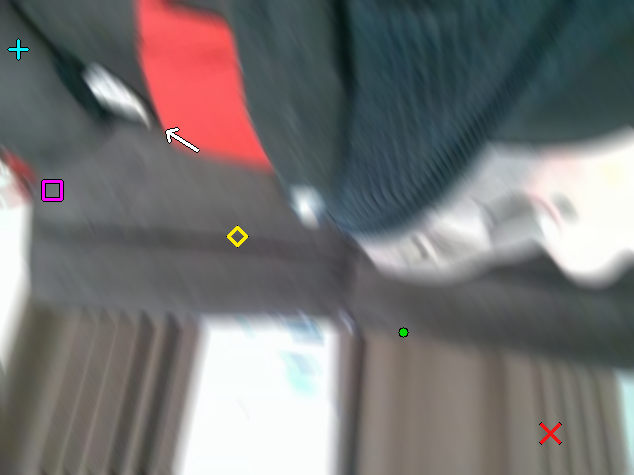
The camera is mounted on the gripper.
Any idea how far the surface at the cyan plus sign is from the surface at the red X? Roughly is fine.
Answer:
159 cm
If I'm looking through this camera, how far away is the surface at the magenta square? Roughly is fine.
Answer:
Looks like 100 cm.
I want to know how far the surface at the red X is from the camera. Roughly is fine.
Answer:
The depth is 113 cm.
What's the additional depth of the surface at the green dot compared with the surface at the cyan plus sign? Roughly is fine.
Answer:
By about 34 cm.
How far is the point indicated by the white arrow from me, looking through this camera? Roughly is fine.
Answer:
Close to 90 cm.
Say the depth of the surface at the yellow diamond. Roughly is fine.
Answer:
Maybe 104 cm.
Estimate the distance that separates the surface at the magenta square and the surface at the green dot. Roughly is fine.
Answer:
It's about 99 cm.
